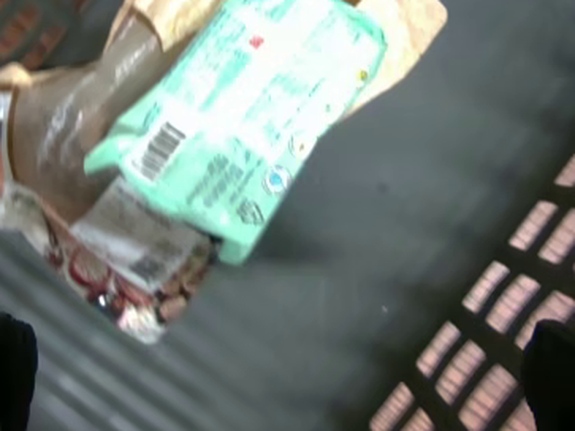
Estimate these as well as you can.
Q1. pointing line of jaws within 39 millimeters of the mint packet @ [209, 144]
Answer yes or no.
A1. Yes.

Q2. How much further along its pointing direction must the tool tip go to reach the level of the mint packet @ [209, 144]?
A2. 121 millimeters.

